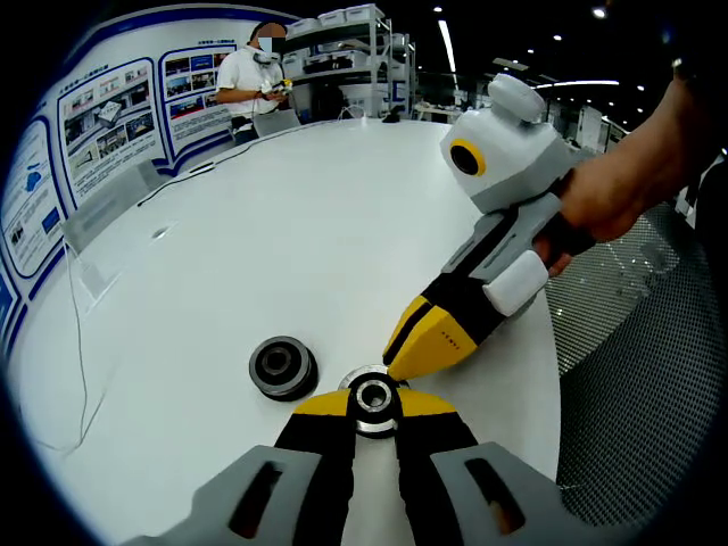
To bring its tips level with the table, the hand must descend 2.7 cm.
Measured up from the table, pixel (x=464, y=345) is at 4.9 cm.
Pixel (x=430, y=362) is 3.8 cm above the table.
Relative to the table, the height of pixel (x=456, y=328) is 5.7 cm.
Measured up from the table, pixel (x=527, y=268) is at 8.7 cm.
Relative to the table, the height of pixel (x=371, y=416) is 2.0 cm.
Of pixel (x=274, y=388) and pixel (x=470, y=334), pixel (x=470, y=334) is higher.
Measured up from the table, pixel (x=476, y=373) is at 0.0 cm.
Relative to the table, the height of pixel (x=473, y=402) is 0.0 cm.
